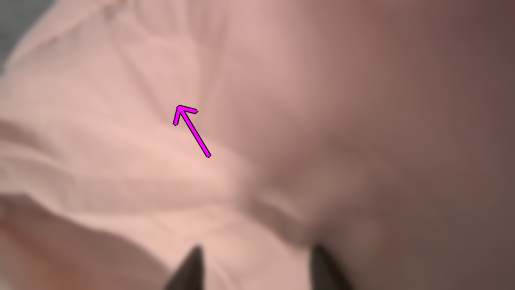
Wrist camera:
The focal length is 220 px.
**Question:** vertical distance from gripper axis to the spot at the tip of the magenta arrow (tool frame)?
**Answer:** 5.0 centimetres up

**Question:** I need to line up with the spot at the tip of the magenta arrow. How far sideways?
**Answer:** 3.6 centimetres to the left

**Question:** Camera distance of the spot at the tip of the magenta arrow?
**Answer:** 10.1 centimetres

